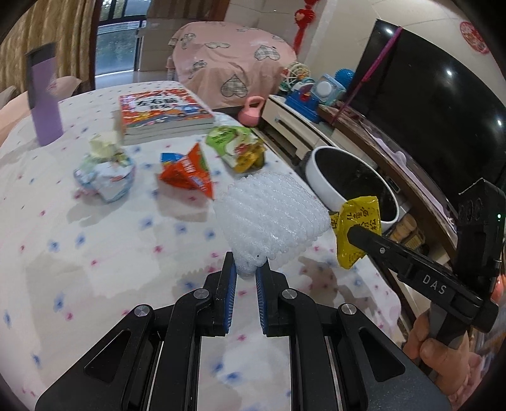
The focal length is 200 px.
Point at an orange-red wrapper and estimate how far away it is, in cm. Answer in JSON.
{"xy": [186, 170], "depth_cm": 20.6}
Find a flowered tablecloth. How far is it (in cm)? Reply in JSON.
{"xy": [95, 237], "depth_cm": 15.5}
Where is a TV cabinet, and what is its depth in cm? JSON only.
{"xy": [316, 126], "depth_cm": 104.5}
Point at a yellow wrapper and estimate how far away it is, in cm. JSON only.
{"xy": [347, 244], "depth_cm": 15.9}
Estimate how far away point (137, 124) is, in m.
0.251
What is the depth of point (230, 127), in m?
0.319
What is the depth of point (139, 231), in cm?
17.6
